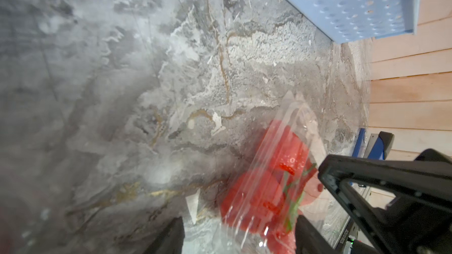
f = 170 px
camera range to the light-blue basket located at x=356, y=5 - 0.149 metres
left-right and up-down from the tool axis to the light-blue basket located at x=356, y=5 - Right 0.103 metres / up 0.110 metres
